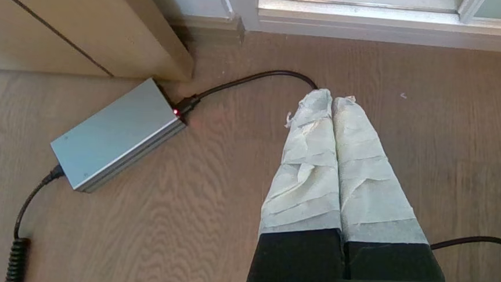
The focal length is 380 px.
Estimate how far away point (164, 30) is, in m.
0.582
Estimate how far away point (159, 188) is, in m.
0.687
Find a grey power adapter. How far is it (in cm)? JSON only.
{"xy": [128, 128], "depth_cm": 66.7}
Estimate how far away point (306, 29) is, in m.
0.752
